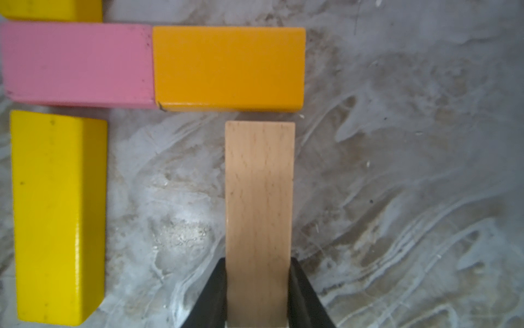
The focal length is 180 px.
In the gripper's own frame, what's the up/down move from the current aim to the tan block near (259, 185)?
up by 4.5 centimetres
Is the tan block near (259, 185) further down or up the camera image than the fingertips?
up
